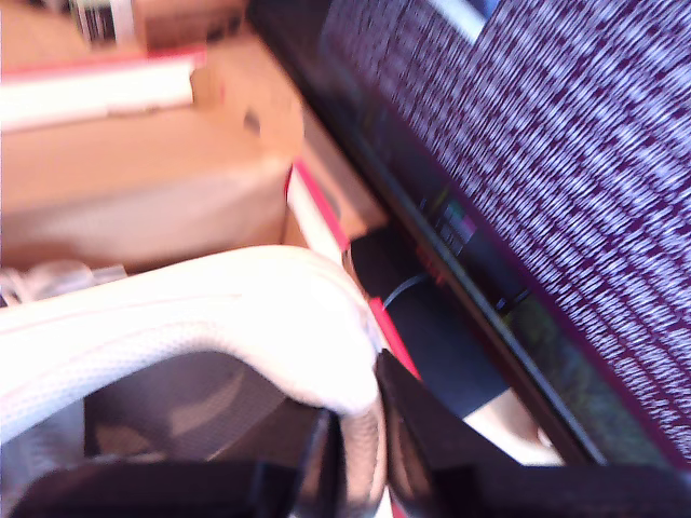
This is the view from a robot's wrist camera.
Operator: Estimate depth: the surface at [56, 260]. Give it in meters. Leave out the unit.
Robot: 0.306
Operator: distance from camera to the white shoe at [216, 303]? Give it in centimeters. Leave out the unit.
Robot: 9.7
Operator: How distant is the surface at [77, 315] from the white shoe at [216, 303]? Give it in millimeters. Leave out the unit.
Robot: 25
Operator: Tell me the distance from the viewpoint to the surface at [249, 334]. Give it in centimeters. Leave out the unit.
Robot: 9.5
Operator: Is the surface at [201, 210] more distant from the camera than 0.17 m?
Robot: yes
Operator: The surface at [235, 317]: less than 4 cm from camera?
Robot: no
